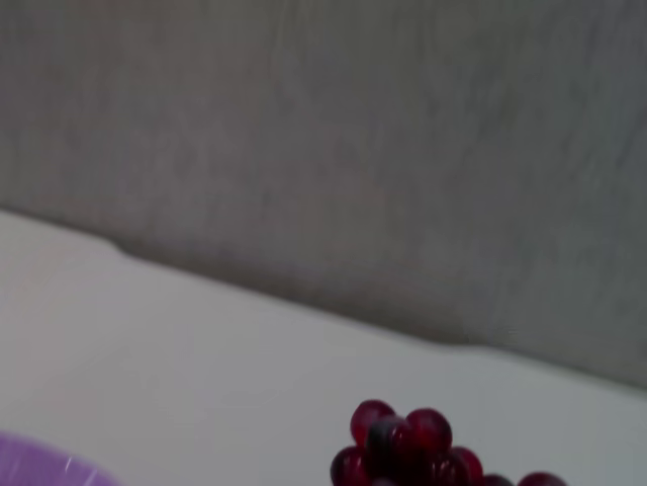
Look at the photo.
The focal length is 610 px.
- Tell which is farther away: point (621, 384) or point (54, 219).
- point (54, 219)
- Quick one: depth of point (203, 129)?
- around 23.2 inches
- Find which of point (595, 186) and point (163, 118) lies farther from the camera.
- point (163, 118)
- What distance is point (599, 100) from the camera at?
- around 18.6 inches
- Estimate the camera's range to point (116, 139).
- around 24.7 inches
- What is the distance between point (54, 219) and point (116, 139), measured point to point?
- around 5.3 inches
